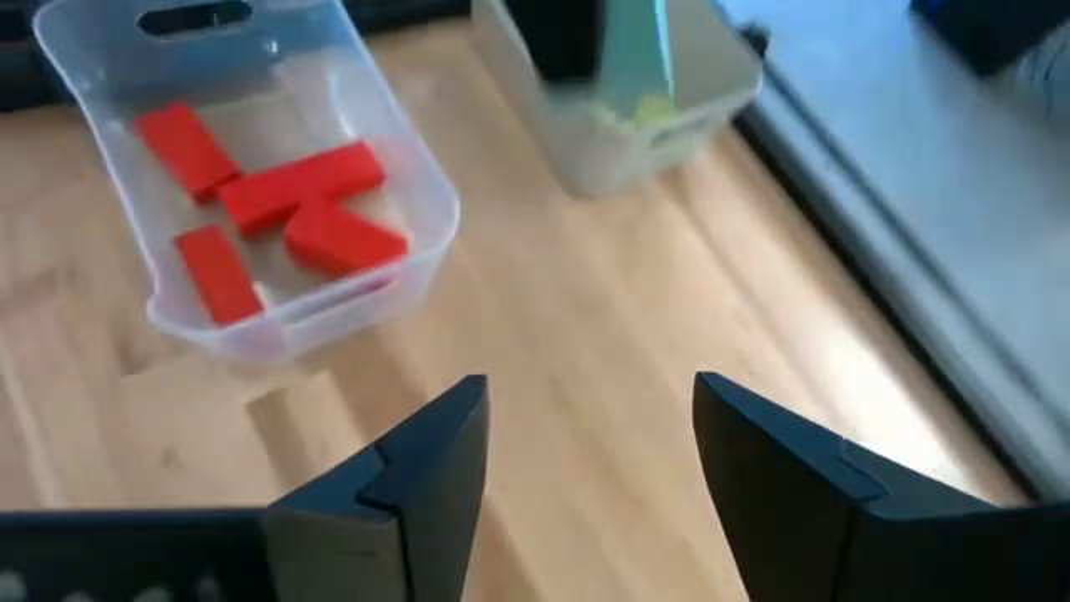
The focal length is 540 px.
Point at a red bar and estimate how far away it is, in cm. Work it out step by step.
Location: (336, 174)
Endpoints: (227, 215), (373, 157)
Apparent span = √((373 - 227)² + (215 - 157)²) = 157 px
Real span ≈ 9.0 cm
Distance = focal length · real span / apparent span = 540 · 9.0 / 157 = 31.0 cm
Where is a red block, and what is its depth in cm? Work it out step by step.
Location: (176, 136)
Endpoints: (166, 166), (208, 130)
Apparent span = √((208 - 166)² + (166 - 130)²) = 55 px
Real span ≈ 3.1 cm
Distance = focal length · real span / apparent span = 540 · 3.1 / 55 = 30.4 cm
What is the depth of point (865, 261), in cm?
41.7
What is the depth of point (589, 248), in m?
0.375
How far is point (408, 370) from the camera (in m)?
0.310
